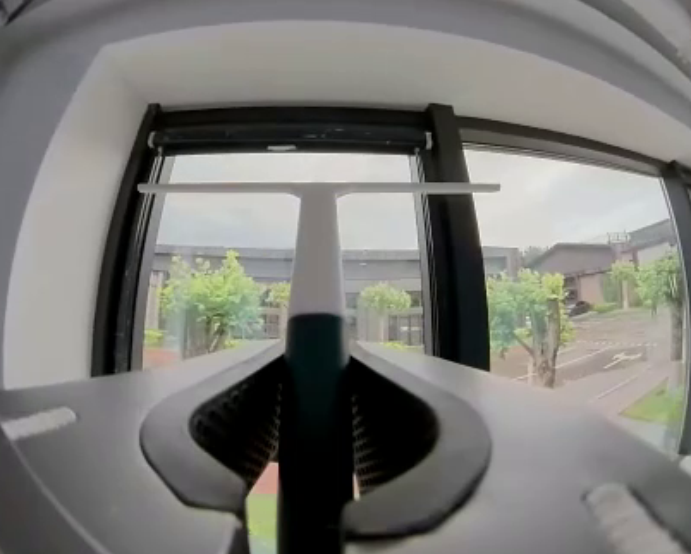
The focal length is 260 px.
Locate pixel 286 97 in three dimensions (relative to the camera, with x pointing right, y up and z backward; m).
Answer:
(-0.168, 0.510, -0.615)

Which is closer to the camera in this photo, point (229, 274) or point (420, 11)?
point (420, 11)

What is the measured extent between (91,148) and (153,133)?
0.206m

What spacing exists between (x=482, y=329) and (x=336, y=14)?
0.792 metres

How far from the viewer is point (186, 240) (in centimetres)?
69.8

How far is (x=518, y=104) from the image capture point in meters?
0.625

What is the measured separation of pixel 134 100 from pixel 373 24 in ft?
2.345

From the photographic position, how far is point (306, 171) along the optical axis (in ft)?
2.376

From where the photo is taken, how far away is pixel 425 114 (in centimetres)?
68.7

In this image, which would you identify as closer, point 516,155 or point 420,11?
point 420,11

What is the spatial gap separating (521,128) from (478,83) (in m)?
0.328

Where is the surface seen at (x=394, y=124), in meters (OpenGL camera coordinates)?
(0.156, 0.448, -0.686)

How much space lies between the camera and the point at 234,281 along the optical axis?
0.719 metres

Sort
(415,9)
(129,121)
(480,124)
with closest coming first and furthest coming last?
1. (415,9)
2. (129,121)
3. (480,124)

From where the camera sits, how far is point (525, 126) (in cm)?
74.6

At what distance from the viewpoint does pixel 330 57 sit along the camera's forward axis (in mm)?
478

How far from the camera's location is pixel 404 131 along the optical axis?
25.41 inches

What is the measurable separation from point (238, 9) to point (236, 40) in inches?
2.84

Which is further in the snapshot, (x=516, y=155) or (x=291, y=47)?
(x=516, y=155)

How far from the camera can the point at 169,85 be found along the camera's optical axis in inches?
19.70

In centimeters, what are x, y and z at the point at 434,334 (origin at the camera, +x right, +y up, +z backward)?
(22.2, -15.0, -66.1)

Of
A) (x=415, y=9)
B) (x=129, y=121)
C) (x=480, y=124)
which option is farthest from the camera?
(x=480, y=124)

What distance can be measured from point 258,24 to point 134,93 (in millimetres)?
468
